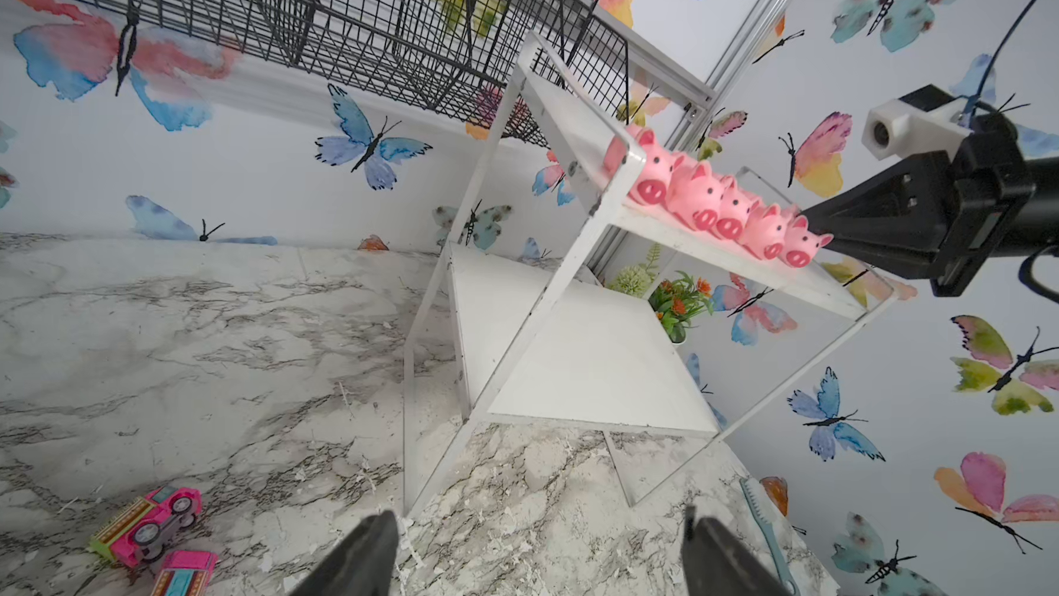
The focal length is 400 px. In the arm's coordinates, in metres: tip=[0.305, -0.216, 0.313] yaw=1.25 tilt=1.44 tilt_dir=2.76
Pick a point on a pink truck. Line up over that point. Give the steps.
Pink truck: pixel (149, 522)
Going straight down, the gripper lands: below the image
Gap right in the image ≈ -0.154 m
Gap up in the image ≈ 0.091 m
Image right, in the arm's axes = (cos(yaw), sin(yaw)) = (cos(1.25), sin(1.25)) = (0.315, 0.949)
Image up, in the arm's axes = (-sin(yaw), cos(yaw)) = (-0.949, 0.315)
Move = gap right × image right + gap up × image up = -0.154 × (0.315, 0.949) + 0.091 × (-0.949, 0.315) = (-0.135, -0.117) m
New position = tip + move = (0.305, -0.216) + (-0.135, -0.117) = (0.170, -0.333) m
Length of the move = √((-0.135)² + (-0.117)²) = 0.179 m
Already lined up (within 0.02 m)? 0.179 ≥ 0.02, so no
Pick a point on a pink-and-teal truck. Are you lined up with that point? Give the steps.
Pink-and-teal truck: pixel (176, 587)
Going straight down, the gripper lands: below the image
Gap right in the image ≈ -0.117 m
Gap up in the image ≈ 0.059 m
Image right, in the arm's axes = (cos(yaw), sin(yaw)) = (cos(1.25), sin(1.25)) = (0.315, 0.949)
Image up, in the arm's axes = (-sin(yaw), cos(yaw)) = (-0.949, 0.315)
Move = gap right × image right + gap up × image up = -0.117 × (0.315, 0.949) + 0.059 × (-0.949, 0.315) = (-0.093, -0.092) m
New position = tip + move = (0.305, -0.216) + (-0.093, -0.092) = (0.212, -0.308) m
Length of the move = √((-0.093)² + (-0.092)²) = 0.131 m
Lined up (within 0.02 m)? 0.131 ≥ 0.02, so no
